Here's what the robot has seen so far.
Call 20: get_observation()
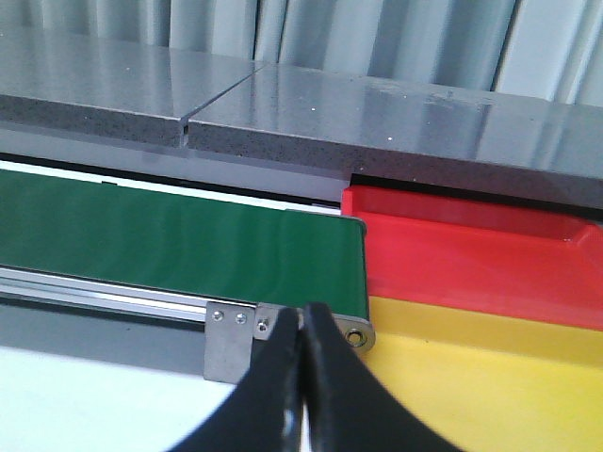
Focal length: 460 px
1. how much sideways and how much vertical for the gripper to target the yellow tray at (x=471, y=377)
5 in right, 7 in down
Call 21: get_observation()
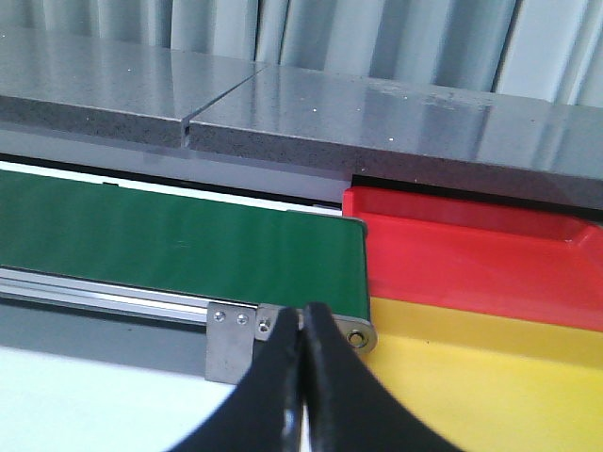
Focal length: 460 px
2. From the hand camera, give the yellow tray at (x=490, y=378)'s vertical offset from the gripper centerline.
7 in down
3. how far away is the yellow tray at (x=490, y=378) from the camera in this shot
about 14 in
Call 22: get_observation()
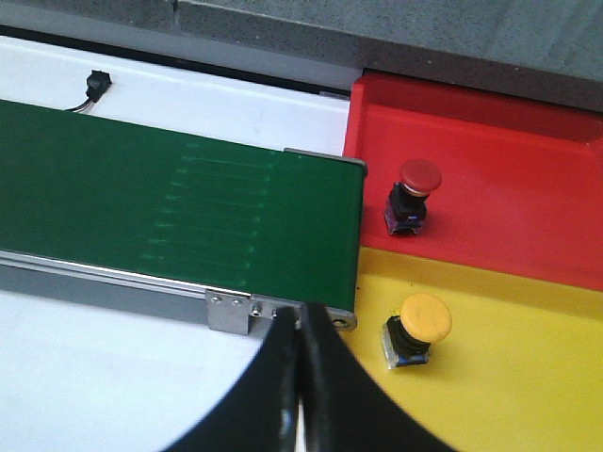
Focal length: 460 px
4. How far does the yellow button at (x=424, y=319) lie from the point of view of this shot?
about 13 in
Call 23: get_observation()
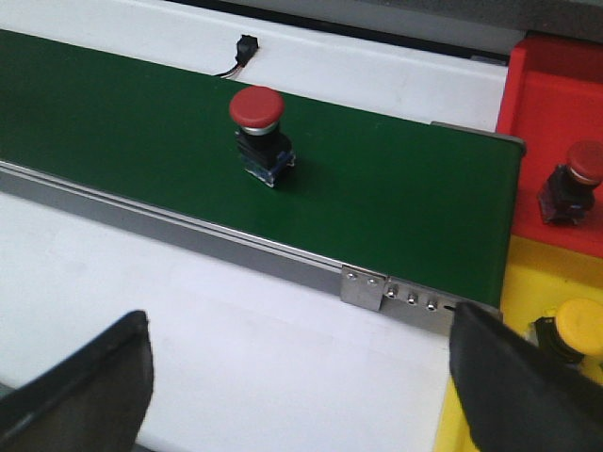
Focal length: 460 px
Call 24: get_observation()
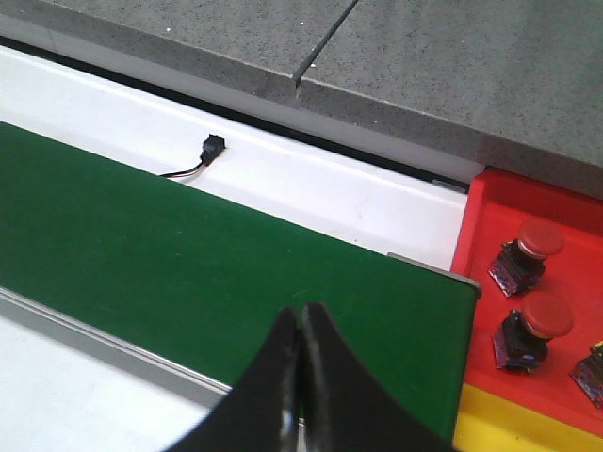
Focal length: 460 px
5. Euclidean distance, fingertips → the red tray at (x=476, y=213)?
about 16 in
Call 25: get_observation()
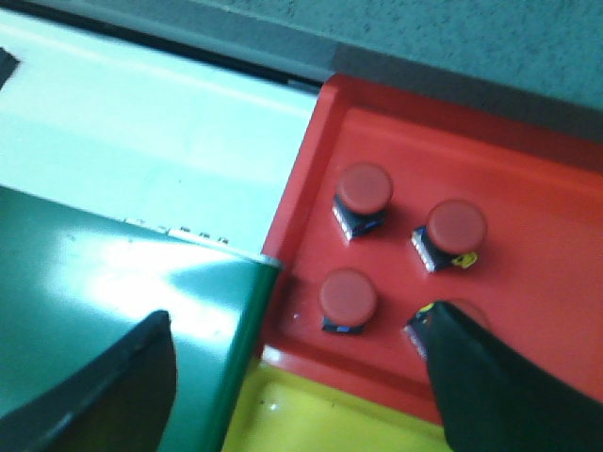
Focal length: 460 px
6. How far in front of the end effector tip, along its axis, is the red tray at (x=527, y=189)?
about 11 in
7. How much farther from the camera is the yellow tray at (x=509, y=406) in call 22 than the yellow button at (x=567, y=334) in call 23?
3 in
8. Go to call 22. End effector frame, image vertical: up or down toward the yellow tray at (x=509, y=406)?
down
